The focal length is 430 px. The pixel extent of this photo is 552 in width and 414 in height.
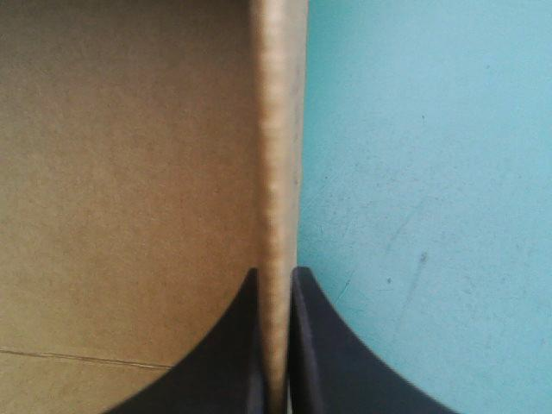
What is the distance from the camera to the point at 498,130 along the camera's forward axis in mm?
425

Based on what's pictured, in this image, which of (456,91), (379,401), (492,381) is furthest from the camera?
(456,91)

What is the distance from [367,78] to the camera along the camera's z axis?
46.7cm

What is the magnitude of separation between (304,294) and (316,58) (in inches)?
16.68

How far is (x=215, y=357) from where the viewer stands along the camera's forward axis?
76 mm

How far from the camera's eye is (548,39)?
1.482ft

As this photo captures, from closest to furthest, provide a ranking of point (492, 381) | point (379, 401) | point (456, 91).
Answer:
point (379, 401) → point (492, 381) → point (456, 91)

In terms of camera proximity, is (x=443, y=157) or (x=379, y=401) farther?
(x=443, y=157)

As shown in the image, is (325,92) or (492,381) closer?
(492,381)

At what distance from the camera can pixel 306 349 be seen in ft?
0.266

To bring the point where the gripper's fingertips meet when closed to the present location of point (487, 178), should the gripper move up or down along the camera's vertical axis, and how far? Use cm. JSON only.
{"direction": "up", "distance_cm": 4.1}

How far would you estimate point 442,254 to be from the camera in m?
0.391

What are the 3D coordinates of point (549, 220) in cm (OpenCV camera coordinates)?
(24.8, 3.0, 38.8)

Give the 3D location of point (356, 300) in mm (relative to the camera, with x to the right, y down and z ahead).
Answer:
(74, 103, 389)

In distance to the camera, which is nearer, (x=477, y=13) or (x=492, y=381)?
(x=492, y=381)

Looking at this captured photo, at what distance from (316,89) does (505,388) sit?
12.99 inches

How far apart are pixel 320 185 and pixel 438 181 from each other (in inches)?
4.49

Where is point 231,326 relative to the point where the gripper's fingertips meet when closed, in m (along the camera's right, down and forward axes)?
(-0.010, -0.004, -0.035)

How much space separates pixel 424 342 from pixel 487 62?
0.964 ft

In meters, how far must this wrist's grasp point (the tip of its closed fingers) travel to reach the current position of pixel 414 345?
0.293

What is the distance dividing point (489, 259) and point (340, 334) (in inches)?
13.75

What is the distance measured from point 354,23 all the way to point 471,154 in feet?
0.660

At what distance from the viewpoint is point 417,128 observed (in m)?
0.438

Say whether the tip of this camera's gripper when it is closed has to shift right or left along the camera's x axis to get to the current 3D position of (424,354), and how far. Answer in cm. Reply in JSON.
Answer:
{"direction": "right", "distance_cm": 12.6}

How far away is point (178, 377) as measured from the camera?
0.070 m

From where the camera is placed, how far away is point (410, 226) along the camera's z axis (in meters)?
0.405

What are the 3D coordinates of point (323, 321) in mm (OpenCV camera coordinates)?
(10, 28, 90)
